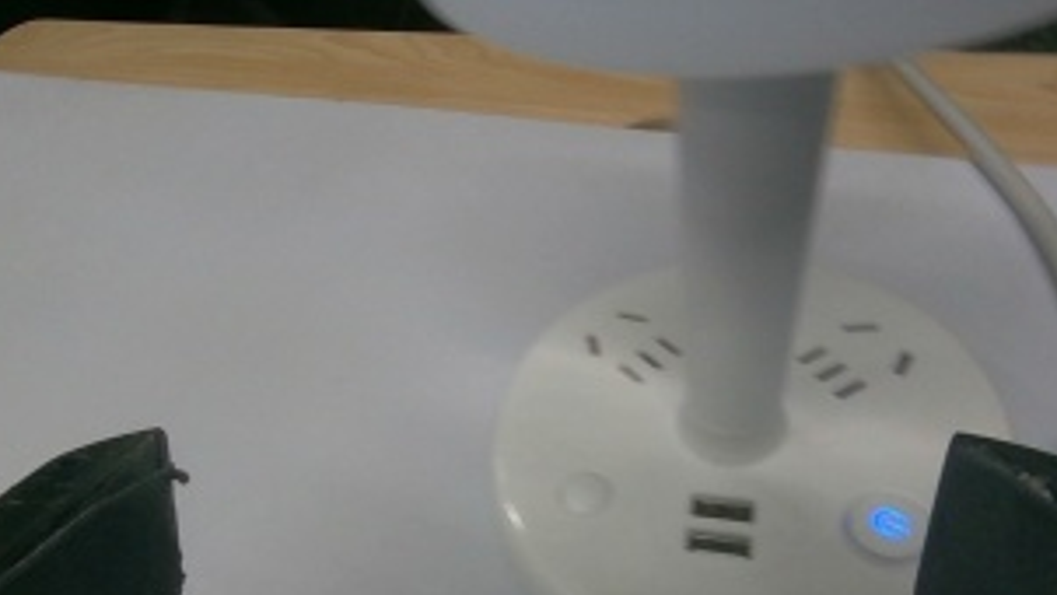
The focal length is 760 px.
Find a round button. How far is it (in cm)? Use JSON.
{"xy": [883, 519], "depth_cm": 15.5}
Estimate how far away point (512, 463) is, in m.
0.186
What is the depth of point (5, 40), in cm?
57.9
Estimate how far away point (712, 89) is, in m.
0.107
